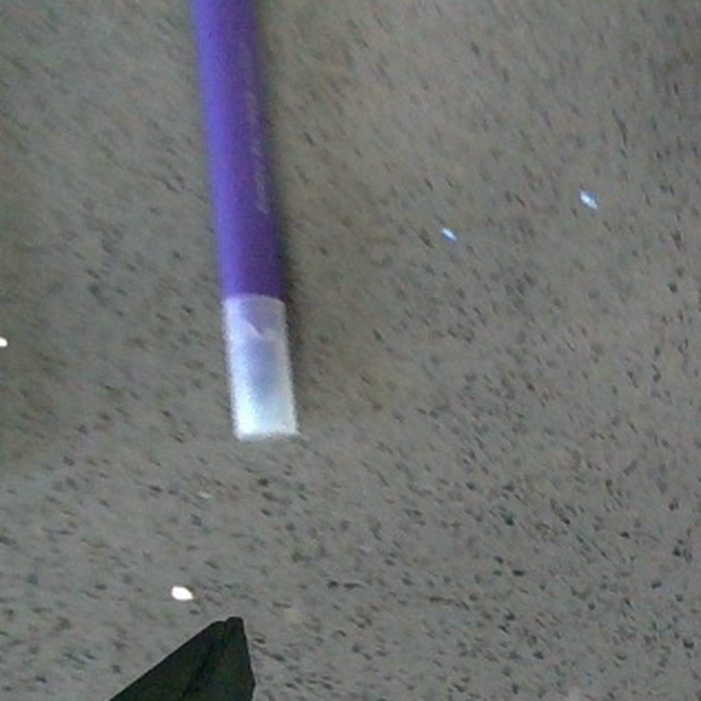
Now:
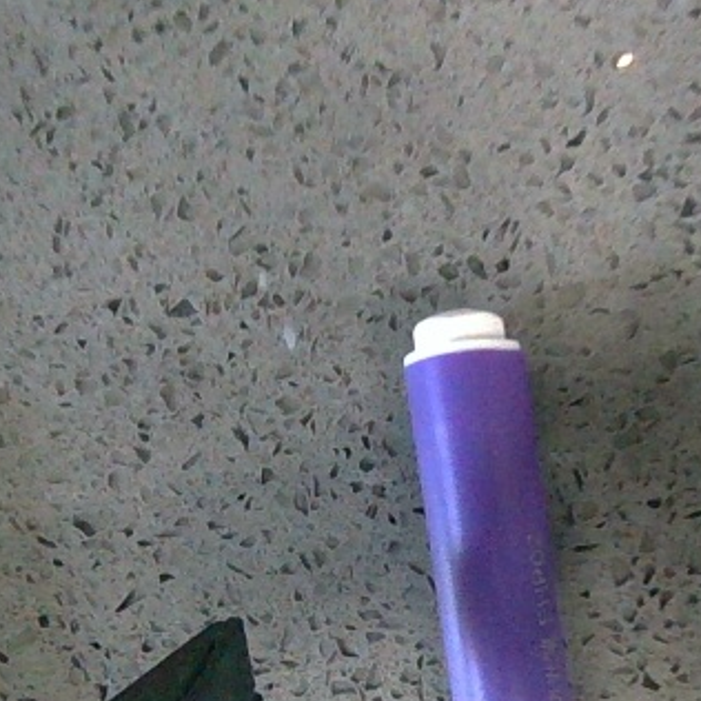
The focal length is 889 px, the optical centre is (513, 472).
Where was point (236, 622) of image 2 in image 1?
on the gripper
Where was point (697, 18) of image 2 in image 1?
out of view
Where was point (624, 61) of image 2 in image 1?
out of view
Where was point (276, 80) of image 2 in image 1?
out of view
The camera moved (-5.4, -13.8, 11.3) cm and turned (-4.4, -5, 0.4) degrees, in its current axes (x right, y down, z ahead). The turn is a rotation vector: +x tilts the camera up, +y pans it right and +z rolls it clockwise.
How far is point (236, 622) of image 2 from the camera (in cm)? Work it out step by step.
Match in image 1: it moves with the camera, so can't triangulate
Estimated depth ≈ 10.3 cm
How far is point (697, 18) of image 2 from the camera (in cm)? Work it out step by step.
Match in image 1: out of view, so can't triangulate
Estimated depth ≈ 11.8 cm
